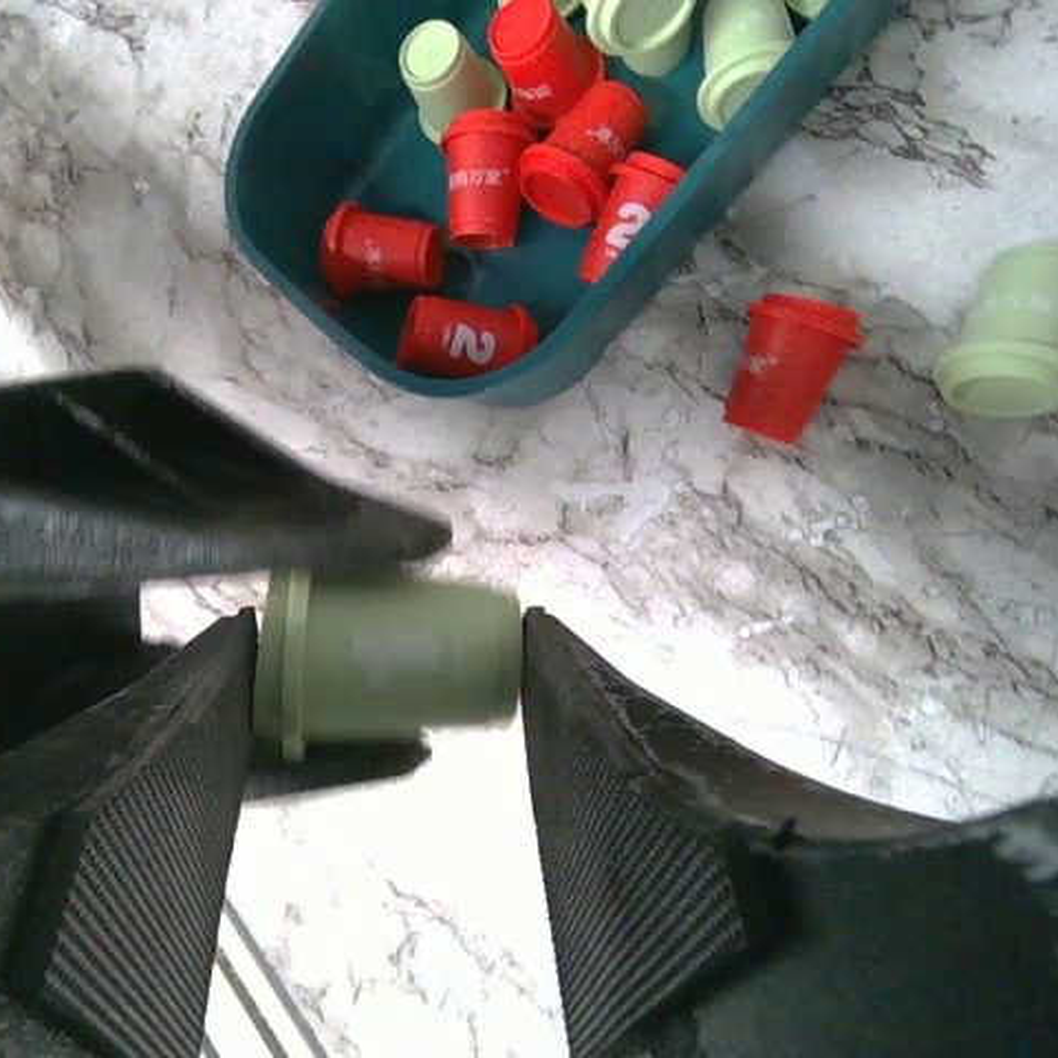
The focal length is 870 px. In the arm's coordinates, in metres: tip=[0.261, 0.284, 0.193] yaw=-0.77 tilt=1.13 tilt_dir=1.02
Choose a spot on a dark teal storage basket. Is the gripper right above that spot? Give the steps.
Dark teal storage basket: at (331, 133)
Going straight down, the gripper lands at: (605, 675)
Offset right in the picture: about -0.089 m
Offset up in the picture: about 0.216 m
Picture right, in the arm's axes = (cos(yaw), sin(yaw)) = (cos(-0.77), sin(-0.77)) = (0.718, -0.696)
Picture up, in the arm's axes = (-sin(yaw), cos(yaw)) = (0.696, 0.718)
Move = offset right * picture right + offset up * picture up = -0.089 * (0.718, -0.696) + 0.216 * (0.696, 0.718) = (0.086, 0.217) m
New position = tip + move = (0.261, 0.284) + (0.086, 0.217) = (0.347, 0.501) m
Distance to move = sqrt(0.086^2 + 0.217^2) = 0.233 m
Lined up (within 0.02 m)? 0.233 >= 0.02, so no
